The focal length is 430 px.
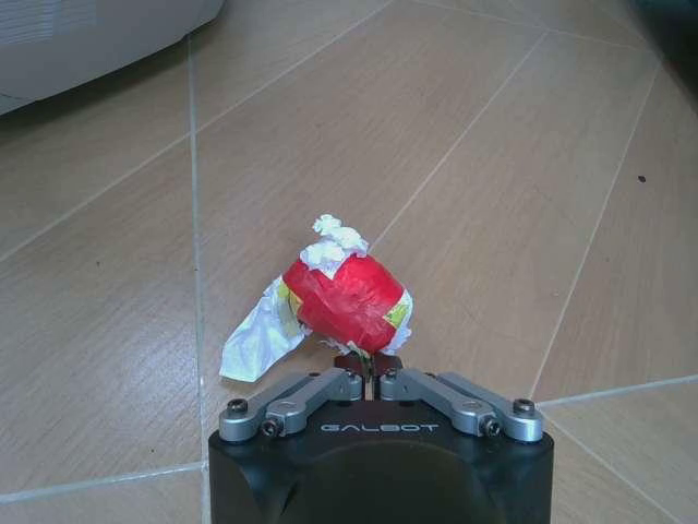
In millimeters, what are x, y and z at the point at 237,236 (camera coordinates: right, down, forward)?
(-65, -17, 263)

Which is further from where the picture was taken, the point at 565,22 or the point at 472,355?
the point at 565,22

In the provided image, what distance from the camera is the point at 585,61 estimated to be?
0.485 meters

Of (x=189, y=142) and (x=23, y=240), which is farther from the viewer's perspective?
(x=189, y=142)

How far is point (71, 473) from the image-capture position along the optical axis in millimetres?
190

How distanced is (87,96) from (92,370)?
0.179 m

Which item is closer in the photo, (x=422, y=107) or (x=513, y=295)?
(x=513, y=295)

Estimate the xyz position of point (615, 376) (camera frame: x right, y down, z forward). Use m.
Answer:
(0.199, 0.081, 0.306)

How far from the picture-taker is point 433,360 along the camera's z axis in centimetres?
26.8

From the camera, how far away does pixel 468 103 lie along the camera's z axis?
1.273 ft

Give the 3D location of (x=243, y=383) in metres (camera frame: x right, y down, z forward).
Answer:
(-0.052, 0.064, 0.227)

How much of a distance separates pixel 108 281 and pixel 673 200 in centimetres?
50.0

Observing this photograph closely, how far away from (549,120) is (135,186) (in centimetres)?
37.5

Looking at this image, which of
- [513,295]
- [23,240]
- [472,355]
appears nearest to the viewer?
[23,240]

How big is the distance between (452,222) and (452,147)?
7.4 centimetres

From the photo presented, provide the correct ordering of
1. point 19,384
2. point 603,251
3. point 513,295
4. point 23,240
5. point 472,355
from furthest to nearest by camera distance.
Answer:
1. point 603,251
2. point 513,295
3. point 472,355
4. point 23,240
5. point 19,384

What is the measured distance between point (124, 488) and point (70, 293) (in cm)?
10.2

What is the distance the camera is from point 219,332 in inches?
9.27

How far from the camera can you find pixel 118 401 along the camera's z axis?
0.207 meters

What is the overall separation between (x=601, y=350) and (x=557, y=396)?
6.0 cm

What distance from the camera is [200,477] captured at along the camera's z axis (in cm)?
20.4

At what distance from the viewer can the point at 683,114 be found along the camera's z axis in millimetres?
500

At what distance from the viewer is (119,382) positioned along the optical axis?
8.30 inches
